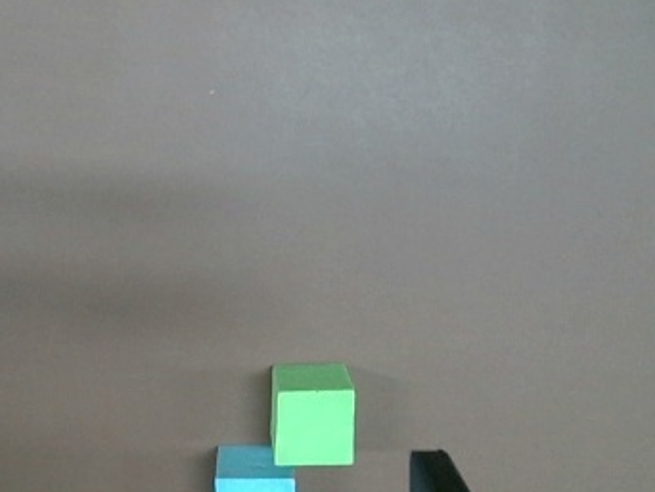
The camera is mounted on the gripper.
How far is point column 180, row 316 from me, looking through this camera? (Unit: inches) 23.7
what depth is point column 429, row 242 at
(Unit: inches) 24.2
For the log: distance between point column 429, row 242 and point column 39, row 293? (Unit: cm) 32.0
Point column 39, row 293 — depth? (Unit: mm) 586
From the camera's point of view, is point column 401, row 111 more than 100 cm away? No
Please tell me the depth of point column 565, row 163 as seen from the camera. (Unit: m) 0.617
